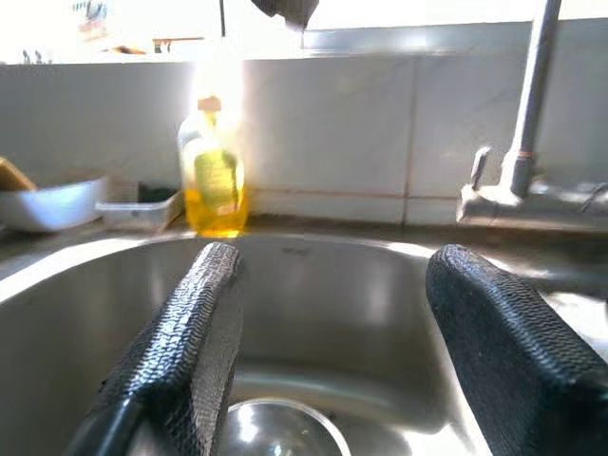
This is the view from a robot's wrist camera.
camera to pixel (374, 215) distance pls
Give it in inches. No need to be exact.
It's roughly 18 in from the lens.
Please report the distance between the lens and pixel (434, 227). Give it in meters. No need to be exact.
That's 0.44 m.
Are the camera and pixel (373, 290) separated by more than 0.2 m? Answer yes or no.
yes
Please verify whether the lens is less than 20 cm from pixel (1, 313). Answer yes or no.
no
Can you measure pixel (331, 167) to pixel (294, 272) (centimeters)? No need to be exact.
I get 13 cm.
